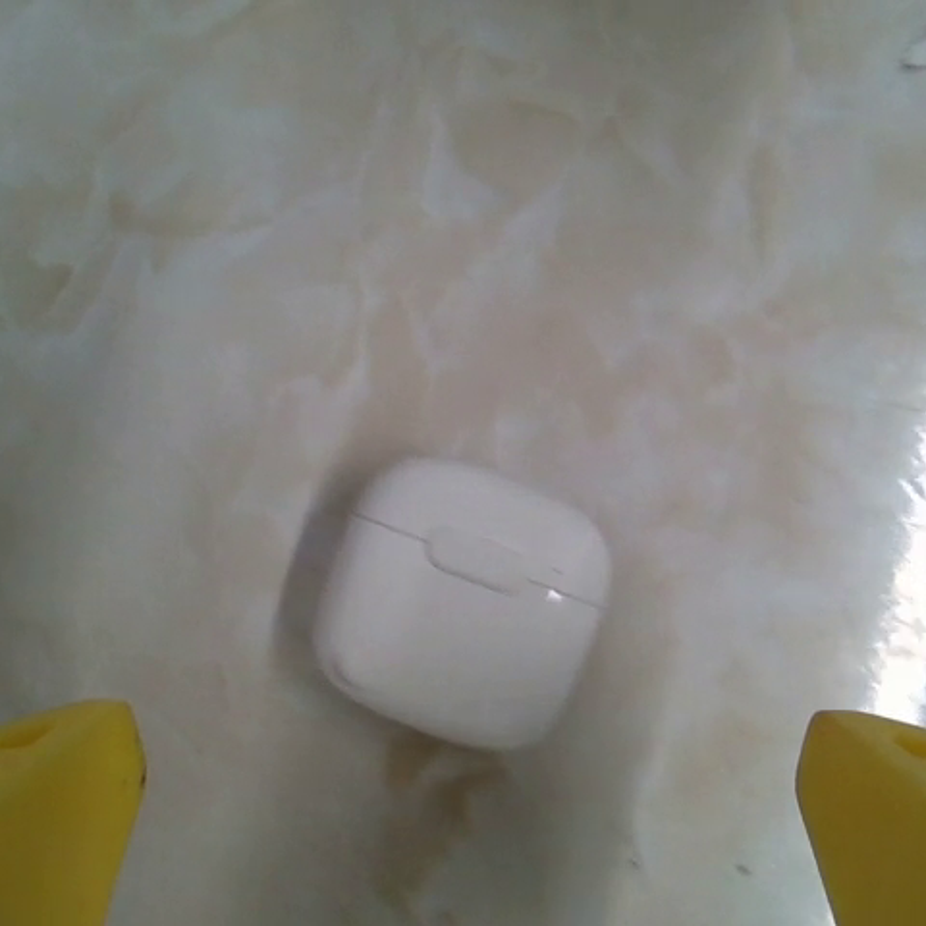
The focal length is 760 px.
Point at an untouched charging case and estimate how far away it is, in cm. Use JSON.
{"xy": [463, 602], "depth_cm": 12.0}
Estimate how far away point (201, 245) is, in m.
0.152
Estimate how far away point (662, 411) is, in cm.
14.6
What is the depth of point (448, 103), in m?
0.155
